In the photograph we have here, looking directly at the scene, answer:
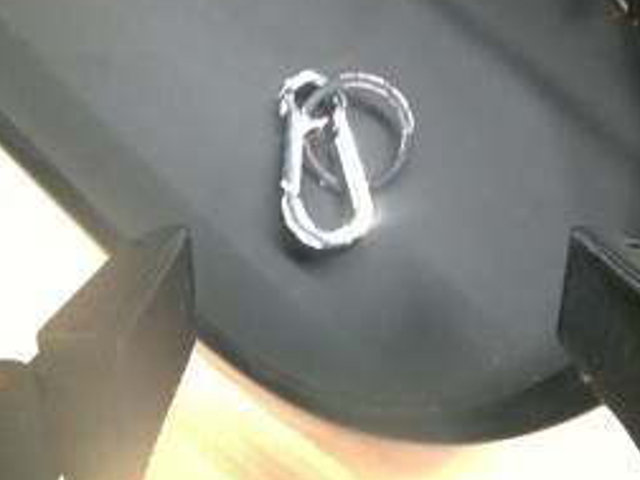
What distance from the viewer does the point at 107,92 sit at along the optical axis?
0.145m

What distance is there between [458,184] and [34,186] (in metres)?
0.111

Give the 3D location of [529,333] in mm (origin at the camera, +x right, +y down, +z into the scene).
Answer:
(55, 25, 145)

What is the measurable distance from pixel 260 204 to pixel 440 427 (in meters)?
0.070

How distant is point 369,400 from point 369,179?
0.187 feet

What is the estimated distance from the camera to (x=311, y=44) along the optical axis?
0.494ft

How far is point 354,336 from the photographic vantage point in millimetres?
142

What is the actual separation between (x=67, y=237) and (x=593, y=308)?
12.0cm

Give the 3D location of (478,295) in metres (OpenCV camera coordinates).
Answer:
(0.042, 0.015, 0.145)

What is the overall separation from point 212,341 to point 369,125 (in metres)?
0.070

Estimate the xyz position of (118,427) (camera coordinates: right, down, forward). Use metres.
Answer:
(-0.024, 0.022, 0.067)

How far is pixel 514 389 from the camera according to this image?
0.143m

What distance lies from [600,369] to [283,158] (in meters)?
0.090

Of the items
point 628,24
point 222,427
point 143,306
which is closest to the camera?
point 143,306

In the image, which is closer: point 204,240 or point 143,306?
point 143,306

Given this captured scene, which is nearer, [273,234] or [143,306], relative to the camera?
[143,306]

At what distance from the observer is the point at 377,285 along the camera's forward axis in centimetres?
14.4

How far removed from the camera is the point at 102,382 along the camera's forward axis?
0.065 meters

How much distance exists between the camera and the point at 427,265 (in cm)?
14.5

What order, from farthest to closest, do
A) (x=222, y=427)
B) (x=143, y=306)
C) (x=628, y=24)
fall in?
1. (x=628, y=24)
2. (x=222, y=427)
3. (x=143, y=306)

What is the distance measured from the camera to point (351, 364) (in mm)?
141

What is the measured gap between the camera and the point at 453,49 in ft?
0.503

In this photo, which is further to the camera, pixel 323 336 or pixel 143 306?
pixel 323 336
